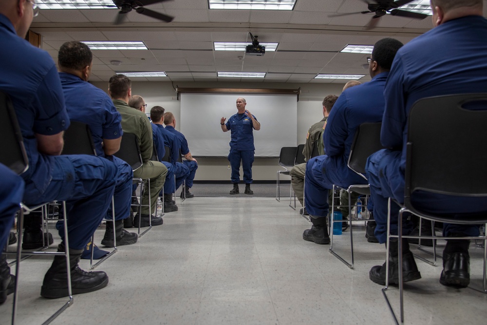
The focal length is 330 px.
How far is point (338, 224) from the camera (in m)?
2.732
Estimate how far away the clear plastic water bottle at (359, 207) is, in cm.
368.7
